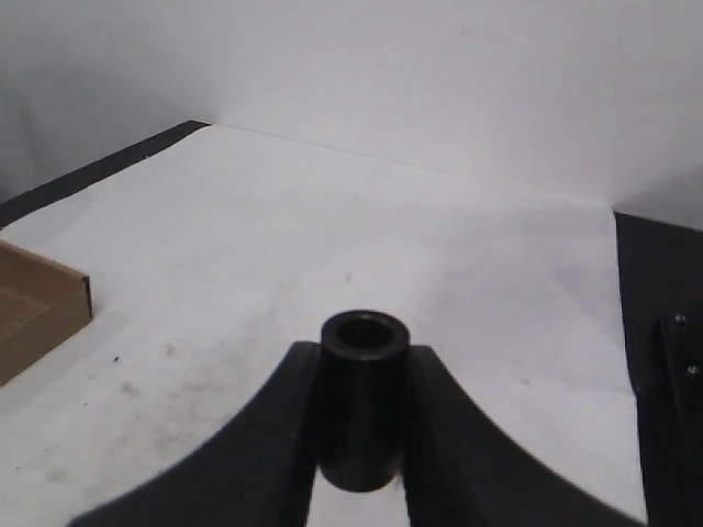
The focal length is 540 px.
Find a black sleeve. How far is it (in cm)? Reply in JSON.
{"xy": [363, 401], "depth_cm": 10.4}
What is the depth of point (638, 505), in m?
0.325
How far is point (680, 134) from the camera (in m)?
0.610
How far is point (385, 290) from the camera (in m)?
0.501
